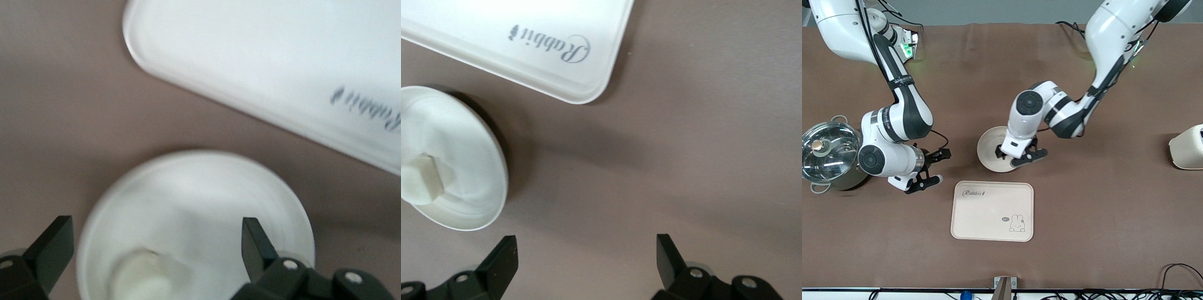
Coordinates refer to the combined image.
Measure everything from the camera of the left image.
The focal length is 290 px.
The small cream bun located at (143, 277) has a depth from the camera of 23.8 centimeters.
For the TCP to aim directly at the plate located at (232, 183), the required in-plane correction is 5.8 centimeters right and 0.7 centimeters up.
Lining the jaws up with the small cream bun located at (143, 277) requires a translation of 1.7 centimeters left and 7.0 centimeters down.
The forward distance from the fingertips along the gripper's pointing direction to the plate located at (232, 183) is 7.8 centimeters.
